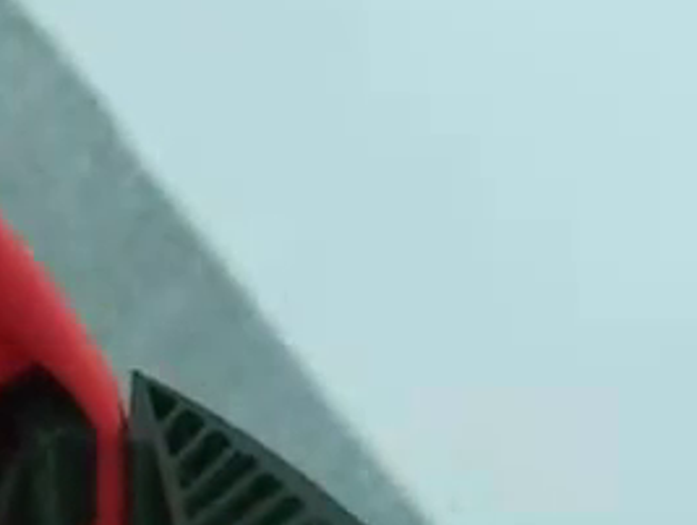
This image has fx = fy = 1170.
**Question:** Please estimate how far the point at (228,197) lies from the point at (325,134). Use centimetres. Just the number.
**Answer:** 4.3

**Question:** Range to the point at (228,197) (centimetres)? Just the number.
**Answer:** 36.4

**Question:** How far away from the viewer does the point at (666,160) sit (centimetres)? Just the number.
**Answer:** 31.9

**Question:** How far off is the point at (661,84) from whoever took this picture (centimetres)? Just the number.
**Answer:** 30.3

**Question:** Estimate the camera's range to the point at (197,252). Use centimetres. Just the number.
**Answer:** 36.9

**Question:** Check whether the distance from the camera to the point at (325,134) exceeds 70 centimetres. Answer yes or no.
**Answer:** no

